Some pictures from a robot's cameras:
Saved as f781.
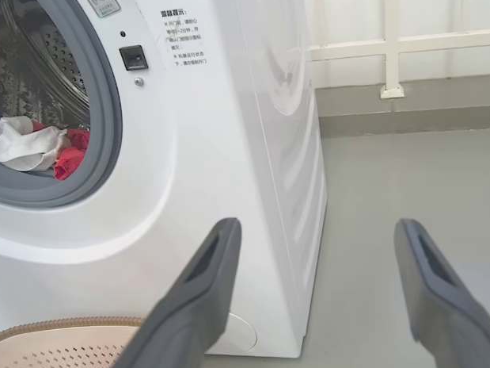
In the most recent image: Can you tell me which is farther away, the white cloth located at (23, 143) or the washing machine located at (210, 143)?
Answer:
The white cloth.
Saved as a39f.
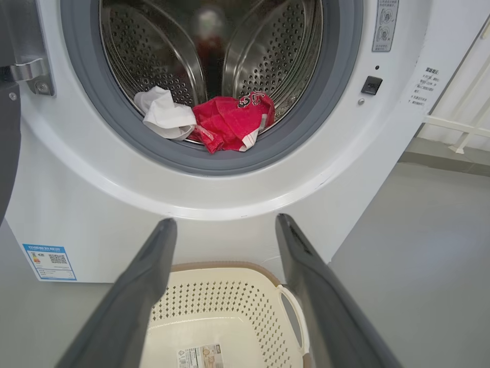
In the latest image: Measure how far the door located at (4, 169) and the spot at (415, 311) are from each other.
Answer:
780 mm.
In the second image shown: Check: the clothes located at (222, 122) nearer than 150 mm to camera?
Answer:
No.
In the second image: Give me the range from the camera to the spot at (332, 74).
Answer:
297 mm.
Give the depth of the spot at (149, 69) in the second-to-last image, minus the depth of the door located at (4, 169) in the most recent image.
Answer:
137 mm.
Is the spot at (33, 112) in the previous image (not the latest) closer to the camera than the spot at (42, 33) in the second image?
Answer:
No.
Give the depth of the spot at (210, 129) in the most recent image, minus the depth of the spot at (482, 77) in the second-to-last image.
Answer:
-628 mm.
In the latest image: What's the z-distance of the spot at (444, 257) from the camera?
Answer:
756 mm.
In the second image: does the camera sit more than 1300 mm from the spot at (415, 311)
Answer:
No.
